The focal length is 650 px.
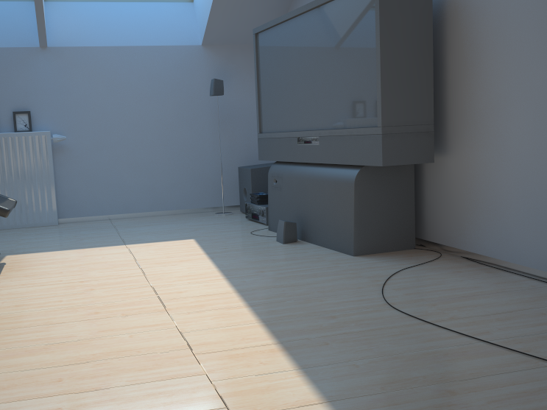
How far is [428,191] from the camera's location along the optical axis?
3.70 meters

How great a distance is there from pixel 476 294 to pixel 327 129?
1.52 m

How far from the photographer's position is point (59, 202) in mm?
5586

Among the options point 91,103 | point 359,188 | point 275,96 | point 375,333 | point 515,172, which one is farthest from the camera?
point 91,103

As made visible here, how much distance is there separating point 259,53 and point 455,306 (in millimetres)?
2782

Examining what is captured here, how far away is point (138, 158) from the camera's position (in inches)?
227

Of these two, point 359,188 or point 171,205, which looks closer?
point 359,188

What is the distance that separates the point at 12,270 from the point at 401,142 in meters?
2.21

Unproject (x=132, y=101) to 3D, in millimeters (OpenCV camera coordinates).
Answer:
(-1243, -912, 5705)

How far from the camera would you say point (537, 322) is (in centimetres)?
227

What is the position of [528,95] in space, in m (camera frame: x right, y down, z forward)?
(1.10, -0.47, 2.88)

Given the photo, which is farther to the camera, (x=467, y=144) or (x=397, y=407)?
(x=467, y=144)

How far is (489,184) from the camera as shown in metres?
3.18

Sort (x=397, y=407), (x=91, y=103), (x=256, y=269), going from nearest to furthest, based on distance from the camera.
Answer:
(x=397, y=407)
(x=256, y=269)
(x=91, y=103)

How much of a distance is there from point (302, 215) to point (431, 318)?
1866 mm

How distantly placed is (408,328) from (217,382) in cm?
76

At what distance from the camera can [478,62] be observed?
3.20 metres

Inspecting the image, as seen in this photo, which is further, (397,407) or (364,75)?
(364,75)

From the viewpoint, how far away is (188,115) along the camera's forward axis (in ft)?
19.3

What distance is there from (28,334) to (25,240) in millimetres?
2537

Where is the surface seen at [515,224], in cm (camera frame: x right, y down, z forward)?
(110, 9, 302)

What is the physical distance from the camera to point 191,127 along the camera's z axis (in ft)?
19.3

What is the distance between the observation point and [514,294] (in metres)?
2.65
